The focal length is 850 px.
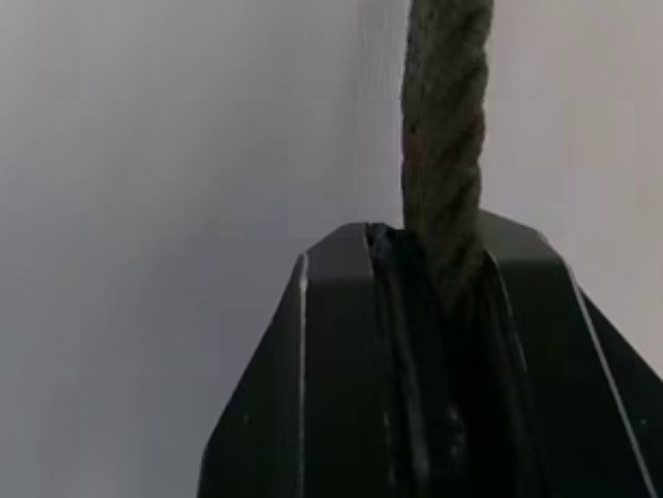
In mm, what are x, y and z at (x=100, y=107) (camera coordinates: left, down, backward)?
(31, -19, -112)

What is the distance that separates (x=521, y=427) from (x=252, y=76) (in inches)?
2.57

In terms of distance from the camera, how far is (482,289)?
0.232 feet

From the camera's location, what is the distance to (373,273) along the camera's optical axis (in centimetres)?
7.2

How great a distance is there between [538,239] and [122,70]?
0.07 meters

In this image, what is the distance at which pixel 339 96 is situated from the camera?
0.356 feet

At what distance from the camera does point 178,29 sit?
112 millimetres

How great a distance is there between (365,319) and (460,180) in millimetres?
17

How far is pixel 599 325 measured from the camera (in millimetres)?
66

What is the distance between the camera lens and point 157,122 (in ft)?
0.36

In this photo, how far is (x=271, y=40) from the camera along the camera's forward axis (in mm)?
110

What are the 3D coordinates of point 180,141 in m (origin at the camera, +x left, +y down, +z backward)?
(0.020, -0.014, -0.111)

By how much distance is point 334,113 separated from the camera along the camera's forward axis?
0.356 ft

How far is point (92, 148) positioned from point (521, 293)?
6.6 centimetres

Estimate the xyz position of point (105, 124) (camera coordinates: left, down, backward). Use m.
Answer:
(0.030, -0.017, -0.112)

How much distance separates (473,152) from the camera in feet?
0.24
